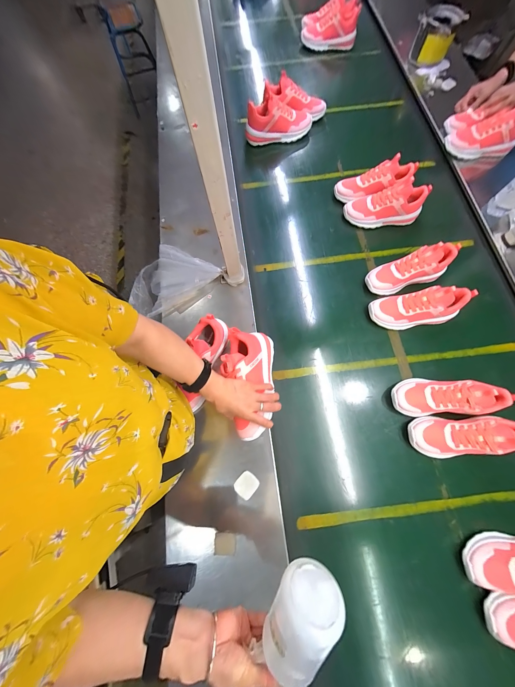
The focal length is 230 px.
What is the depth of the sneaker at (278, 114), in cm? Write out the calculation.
Edges: (245, 121), (312, 120)
Real size across the line of sight ~ 23.8 cm
Size in the image = sqrt((312 - 245)**2 + (121 - 120)**2) = 67 px
Depth = focal length * real size / size in the image = 230 * 23.8 / 67 = 81.7 cm
